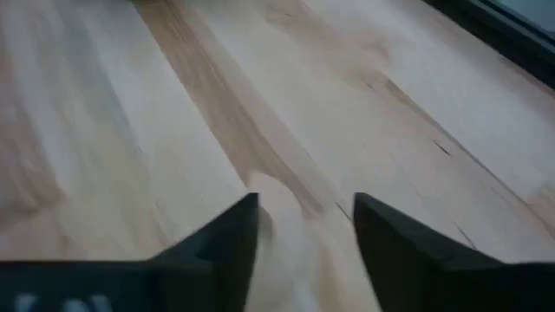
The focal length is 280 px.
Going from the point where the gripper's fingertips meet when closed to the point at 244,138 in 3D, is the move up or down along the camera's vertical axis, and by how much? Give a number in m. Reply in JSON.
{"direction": "up", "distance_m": 0.031}

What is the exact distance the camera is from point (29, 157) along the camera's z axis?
173 millimetres

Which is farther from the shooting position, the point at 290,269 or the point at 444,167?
the point at 444,167

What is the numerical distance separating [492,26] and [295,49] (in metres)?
0.159

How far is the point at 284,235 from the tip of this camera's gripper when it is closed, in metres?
0.049

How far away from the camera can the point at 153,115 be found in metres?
0.189

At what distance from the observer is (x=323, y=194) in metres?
0.163

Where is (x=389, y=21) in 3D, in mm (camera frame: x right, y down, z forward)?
(92, -116, 239)

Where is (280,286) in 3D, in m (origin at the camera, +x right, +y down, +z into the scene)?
(0.000, 0.064, 0.139)

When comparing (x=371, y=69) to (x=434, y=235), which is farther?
(x=371, y=69)

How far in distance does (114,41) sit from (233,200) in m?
0.171

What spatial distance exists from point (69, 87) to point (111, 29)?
6.5 cm

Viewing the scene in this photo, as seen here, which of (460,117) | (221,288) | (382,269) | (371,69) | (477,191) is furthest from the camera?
(371,69)

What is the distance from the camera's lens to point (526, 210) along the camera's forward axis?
0.159 metres

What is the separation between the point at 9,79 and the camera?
0.205m

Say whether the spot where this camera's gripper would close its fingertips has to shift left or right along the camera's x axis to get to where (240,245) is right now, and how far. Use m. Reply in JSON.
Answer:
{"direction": "left", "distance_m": 0.021}

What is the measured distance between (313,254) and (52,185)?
155 millimetres

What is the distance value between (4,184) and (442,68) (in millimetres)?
299

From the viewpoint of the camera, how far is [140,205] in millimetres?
159

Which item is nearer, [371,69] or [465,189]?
[465,189]

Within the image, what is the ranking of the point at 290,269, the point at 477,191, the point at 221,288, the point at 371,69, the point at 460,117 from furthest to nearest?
1. the point at 371,69
2. the point at 460,117
3. the point at 477,191
4. the point at 290,269
5. the point at 221,288

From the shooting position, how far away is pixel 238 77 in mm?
206

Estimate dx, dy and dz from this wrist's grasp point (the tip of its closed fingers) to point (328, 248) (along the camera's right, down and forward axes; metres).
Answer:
(0.014, 0.029, 0.039)

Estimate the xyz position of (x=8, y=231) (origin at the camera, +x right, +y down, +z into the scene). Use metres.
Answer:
(-0.147, 0.040, 0.151)

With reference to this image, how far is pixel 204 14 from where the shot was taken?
0.241 metres

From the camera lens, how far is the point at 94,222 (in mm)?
154

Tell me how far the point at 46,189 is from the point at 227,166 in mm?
106
